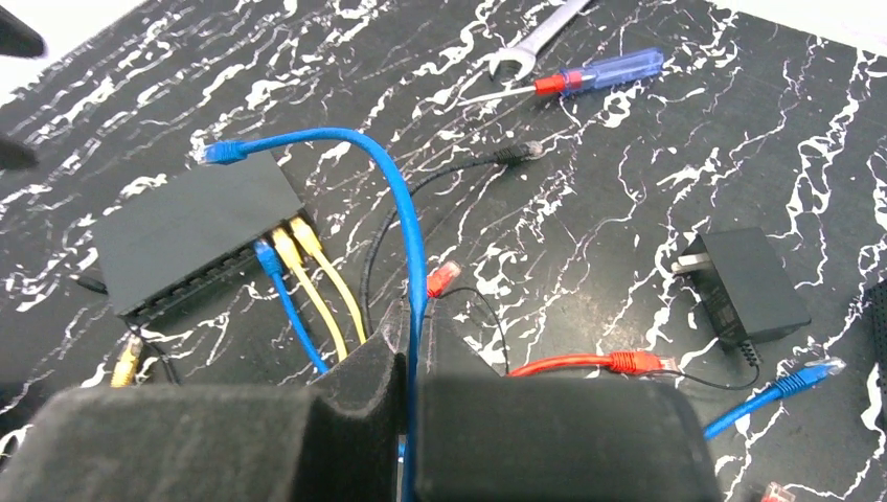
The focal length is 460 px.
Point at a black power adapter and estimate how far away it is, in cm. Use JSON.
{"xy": [731, 264], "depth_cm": 29.3}
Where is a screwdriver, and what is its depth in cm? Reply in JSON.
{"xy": [617, 70], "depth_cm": 40.2}
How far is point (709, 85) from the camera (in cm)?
40.4
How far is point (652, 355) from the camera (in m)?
0.295
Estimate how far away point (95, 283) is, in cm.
37.0
